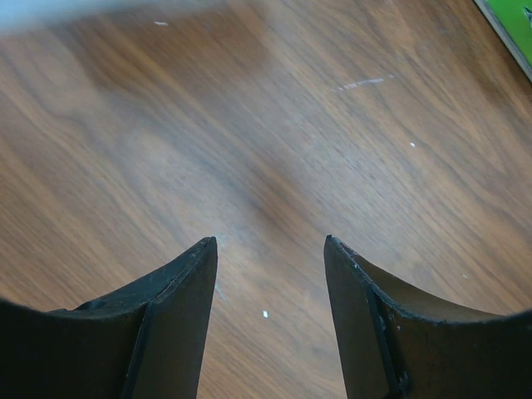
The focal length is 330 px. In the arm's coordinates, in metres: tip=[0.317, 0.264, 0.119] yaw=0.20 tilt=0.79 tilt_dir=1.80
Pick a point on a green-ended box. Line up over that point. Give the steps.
Green-ended box: pixel (509, 16)
Spot straight below the gripper: (275, 215)
Error right in the picture ~ 0.147 m
Error up in the picture ~ 0.129 m
Picture right, in the arm's axes = (cos(yaw), sin(yaw)) = (cos(0.20), sin(0.20)) = (0.980, 0.199)
Picture up, in the arm's axes = (-sin(yaw), cos(yaw)) = (-0.199, 0.980)
Move = error right * picture right + error up * picture up = 0.147 * (0.980, 0.199) + 0.129 * (-0.199, 0.980) = (0.118, 0.156) m
Goal = tip + move = (0.317, 0.264) + (0.118, 0.156) = (0.435, 0.420) m
Distance to move = sqrt(0.118**2 + 0.156**2) = 0.196 m
Lined up before moving (within 0.02 m)? 0.196 >= 0.02, so no
